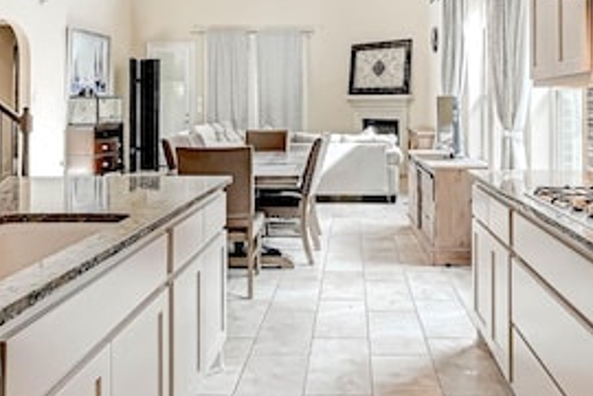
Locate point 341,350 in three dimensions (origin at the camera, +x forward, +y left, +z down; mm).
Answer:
(3389, -237, 740)

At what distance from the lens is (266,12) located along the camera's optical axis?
10489 mm

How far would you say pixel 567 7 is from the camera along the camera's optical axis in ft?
7.99

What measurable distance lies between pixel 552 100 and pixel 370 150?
401 centimetres

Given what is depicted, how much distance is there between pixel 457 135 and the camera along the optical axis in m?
6.24

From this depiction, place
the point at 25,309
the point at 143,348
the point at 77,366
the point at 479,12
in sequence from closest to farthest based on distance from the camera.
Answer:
the point at 25,309, the point at 77,366, the point at 143,348, the point at 479,12

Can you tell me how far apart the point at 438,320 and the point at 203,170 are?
1.70 meters

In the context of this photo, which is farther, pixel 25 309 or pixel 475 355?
pixel 475 355

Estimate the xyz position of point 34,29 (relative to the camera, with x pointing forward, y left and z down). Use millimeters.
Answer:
(7483, 2963, -1938)

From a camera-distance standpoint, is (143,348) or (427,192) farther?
(427,192)

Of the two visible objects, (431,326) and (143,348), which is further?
(431,326)

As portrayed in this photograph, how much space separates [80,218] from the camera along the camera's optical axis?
204cm

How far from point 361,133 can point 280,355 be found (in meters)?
7.08

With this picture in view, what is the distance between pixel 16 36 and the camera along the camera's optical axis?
24.4ft

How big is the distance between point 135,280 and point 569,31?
1.82m

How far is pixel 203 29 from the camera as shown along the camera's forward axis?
35.0 feet

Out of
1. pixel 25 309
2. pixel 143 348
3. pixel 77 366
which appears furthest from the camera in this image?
pixel 143 348

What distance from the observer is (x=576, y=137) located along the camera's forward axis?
3767 millimetres

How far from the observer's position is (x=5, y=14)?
6838 mm

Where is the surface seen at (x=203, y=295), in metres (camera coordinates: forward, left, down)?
(2.73, 0.36, 0.37)

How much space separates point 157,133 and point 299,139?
2.85 m

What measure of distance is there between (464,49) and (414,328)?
3.39m

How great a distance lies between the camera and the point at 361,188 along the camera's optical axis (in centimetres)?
807
